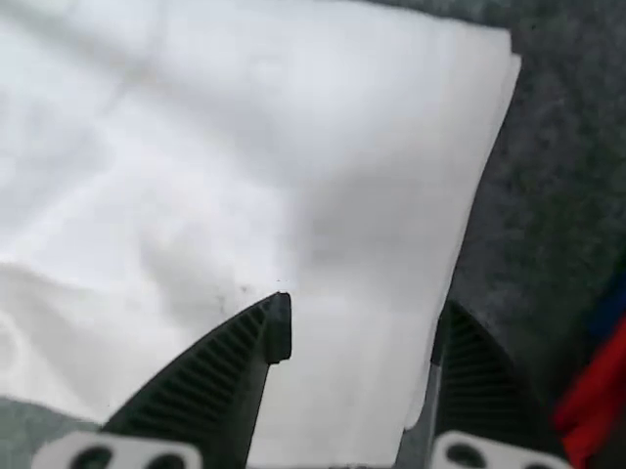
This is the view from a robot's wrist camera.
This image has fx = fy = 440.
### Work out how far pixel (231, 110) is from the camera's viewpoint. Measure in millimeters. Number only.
143

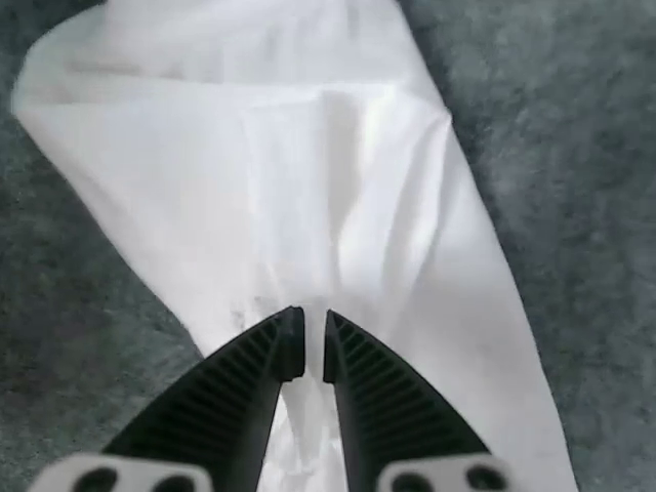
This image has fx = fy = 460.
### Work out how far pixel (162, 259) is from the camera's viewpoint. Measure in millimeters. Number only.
160

